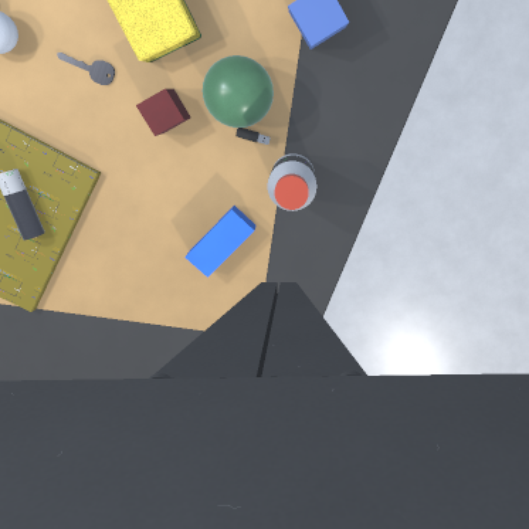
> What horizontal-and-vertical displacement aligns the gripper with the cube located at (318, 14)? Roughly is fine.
1 in to the right; 4 in up
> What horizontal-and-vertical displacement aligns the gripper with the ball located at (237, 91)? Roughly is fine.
2 in to the left; 2 in up
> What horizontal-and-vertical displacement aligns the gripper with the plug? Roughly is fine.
2 in to the left; 0 in up
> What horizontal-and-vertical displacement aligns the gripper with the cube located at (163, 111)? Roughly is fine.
5 in to the left; 1 in up
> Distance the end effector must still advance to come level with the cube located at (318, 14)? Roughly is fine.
14 in
